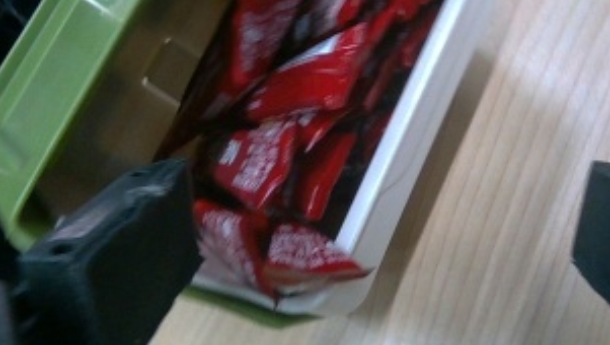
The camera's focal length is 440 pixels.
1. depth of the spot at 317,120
around 129 mm
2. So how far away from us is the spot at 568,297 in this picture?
around 137 mm
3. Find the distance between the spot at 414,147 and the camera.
around 133 mm
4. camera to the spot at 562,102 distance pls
around 162 mm
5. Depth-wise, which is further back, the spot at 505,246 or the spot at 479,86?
the spot at 479,86
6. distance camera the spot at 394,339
around 171 mm
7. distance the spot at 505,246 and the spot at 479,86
around 74 mm
